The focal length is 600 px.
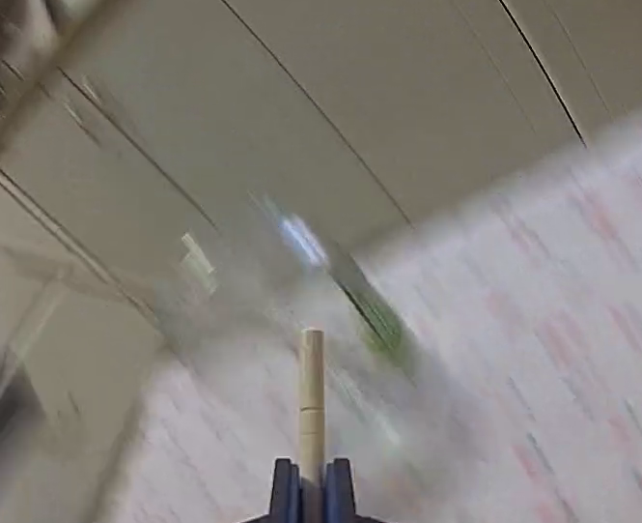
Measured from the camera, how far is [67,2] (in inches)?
60.66

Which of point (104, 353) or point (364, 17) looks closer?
point (364, 17)

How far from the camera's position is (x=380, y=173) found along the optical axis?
111.1 centimetres

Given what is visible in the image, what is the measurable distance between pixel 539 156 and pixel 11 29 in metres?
1.509

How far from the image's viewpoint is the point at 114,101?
1.115 m

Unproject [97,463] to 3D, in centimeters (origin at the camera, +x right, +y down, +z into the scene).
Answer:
(-52.1, 45.6, 124.8)

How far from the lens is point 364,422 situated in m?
0.260

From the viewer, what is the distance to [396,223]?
1187mm

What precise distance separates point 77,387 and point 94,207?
0.423 m

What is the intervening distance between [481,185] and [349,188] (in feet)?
0.825

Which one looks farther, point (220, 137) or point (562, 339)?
point (220, 137)

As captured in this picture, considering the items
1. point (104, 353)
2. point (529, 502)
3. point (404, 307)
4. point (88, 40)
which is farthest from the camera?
point (104, 353)

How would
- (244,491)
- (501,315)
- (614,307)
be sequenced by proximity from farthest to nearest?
(244,491)
(501,315)
(614,307)

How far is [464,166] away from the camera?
3.478ft

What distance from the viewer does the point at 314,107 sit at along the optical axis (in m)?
1.043

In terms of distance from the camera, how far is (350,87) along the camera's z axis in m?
1.002

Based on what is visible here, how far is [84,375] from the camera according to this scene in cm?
131.5

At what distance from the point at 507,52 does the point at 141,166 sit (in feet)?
2.503

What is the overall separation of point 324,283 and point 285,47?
828 mm

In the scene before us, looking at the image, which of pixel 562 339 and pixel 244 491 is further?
pixel 244 491

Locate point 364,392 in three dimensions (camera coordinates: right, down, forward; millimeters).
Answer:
(19, 56, 250)

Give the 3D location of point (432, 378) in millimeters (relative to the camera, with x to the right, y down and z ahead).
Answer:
(55, 56, 282)

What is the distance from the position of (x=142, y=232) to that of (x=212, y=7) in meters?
0.590
